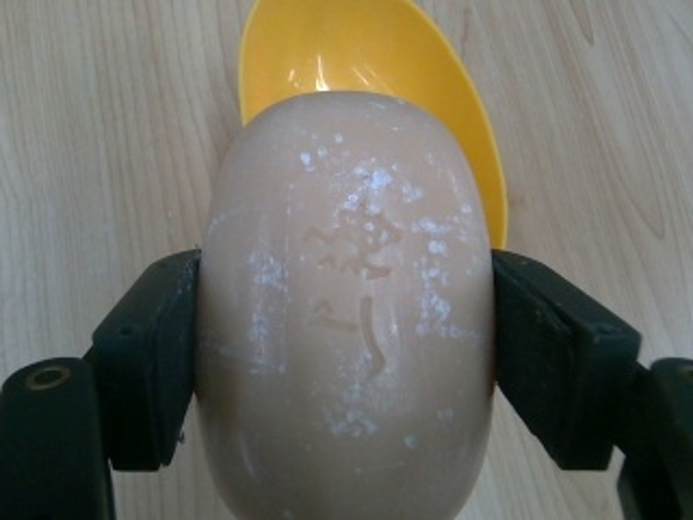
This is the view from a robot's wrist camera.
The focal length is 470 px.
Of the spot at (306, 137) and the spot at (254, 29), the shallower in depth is the spot at (306, 137).
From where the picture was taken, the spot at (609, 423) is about 7.2 centimetres away.
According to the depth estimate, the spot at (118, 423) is 6.5 centimetres from the camera.
